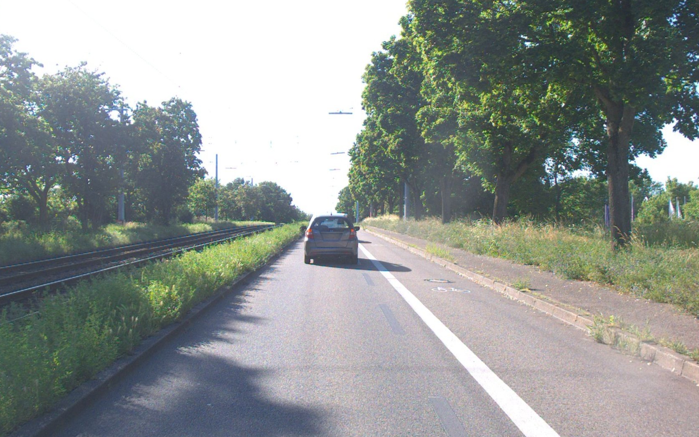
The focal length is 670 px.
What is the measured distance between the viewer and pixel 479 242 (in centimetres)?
2398

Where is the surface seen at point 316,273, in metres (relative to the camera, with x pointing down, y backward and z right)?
(1.32, -16.87, -0.84)

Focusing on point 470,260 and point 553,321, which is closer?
point 553,321

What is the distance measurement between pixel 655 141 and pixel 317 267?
44.8 feet

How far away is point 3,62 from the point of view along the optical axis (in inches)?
1539

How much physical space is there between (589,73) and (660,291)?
20.2 feet

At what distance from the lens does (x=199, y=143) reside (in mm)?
75120

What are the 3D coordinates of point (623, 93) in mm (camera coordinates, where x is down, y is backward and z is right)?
(-2324, -13041, 5319)

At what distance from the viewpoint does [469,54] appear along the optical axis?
14.1 m

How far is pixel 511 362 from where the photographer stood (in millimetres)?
7066

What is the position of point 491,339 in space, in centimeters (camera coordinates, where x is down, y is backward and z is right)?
(144, -836, 176)

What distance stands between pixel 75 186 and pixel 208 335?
44068 millimetres

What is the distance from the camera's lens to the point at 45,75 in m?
48.6

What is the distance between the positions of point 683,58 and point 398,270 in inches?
340

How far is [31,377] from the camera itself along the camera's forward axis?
4.68m

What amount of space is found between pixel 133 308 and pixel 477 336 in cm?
422

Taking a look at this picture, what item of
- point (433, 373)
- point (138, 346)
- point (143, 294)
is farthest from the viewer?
point (143, 294)

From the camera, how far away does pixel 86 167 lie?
171ft

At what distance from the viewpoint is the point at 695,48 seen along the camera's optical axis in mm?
13394

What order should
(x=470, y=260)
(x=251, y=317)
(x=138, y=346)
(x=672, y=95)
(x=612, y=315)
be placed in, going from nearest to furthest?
(x=138, y=346) < (x=612, y=315) < (x=251, y=317) < (x=672, y=95) < (x=470, y=260)

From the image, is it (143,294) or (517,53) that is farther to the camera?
(517,53)

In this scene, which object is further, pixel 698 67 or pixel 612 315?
pixel 698 67

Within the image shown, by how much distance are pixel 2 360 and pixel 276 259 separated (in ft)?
55.8
